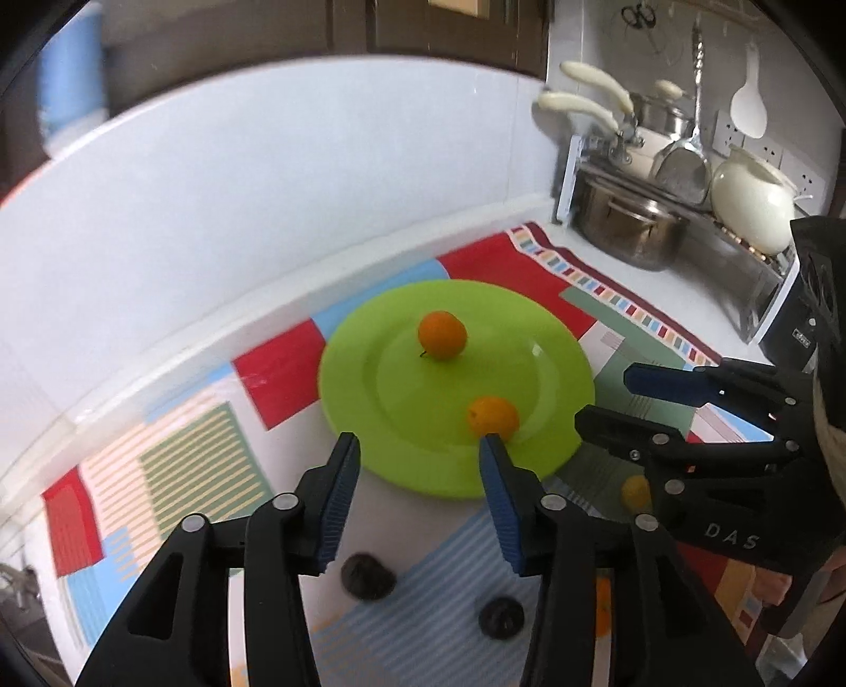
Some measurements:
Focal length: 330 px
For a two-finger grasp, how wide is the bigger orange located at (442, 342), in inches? 1.5 in
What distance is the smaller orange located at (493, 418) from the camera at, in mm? Around 192 mm.
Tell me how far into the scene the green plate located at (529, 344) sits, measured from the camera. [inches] I'd estimate 11.0 in.
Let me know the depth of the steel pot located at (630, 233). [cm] 38.0 cm or so.
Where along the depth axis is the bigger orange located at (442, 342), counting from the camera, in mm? Estimated at 245 mm.
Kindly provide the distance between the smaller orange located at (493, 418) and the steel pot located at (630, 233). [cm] Straight line: 39.3 cm.
